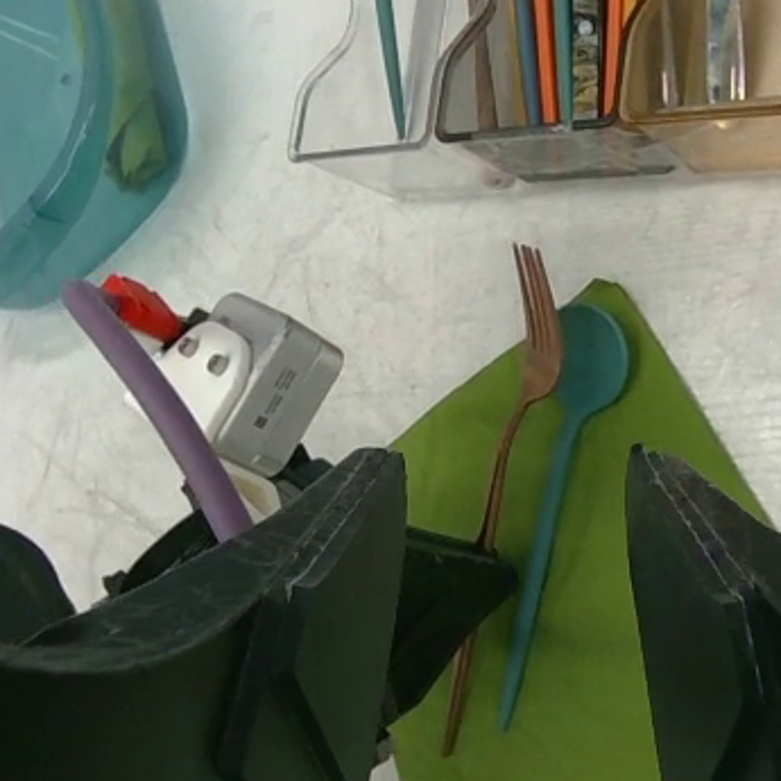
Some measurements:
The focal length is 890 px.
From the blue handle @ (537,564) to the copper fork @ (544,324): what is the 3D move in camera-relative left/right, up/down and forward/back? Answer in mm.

Right by 3 mm, up by 99 mm, forward by 12 mm.

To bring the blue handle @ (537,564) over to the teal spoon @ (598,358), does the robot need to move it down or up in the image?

Up.

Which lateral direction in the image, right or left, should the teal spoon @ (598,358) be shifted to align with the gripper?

Left.

